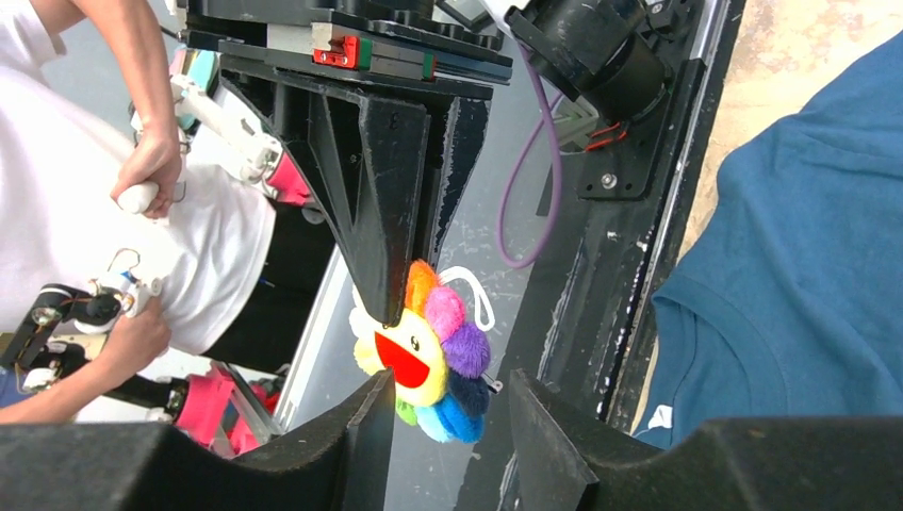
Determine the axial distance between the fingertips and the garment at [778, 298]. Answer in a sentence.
The forward offset of the garment at [778, 298] from the gripper's fingertips along the tool axis is 107 mm.
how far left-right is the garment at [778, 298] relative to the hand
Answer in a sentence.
Relative to the jaws, the side-to-side position of the garment at [778, 298] is 200 mm right.
